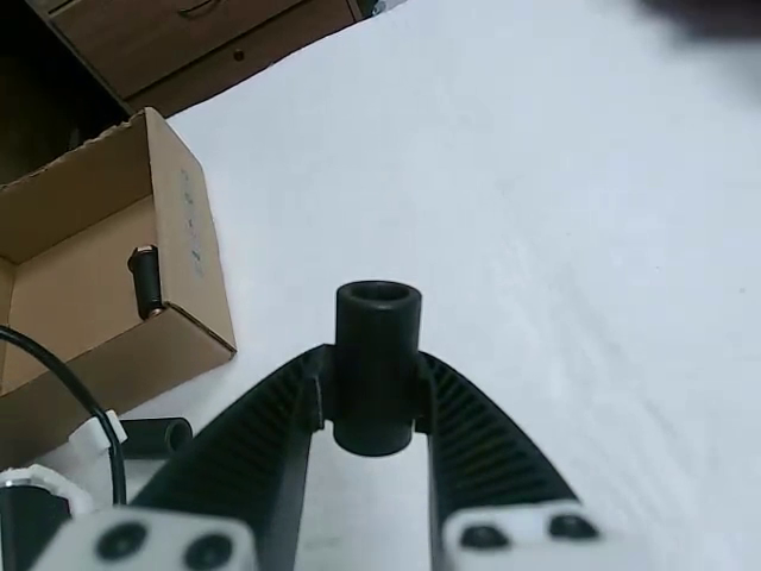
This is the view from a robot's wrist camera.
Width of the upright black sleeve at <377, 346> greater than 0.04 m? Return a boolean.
false
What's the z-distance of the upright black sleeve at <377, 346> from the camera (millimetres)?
123
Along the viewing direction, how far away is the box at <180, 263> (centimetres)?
25.5
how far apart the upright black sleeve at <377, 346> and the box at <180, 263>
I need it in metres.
0.165
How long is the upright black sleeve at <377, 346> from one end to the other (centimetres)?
4.3
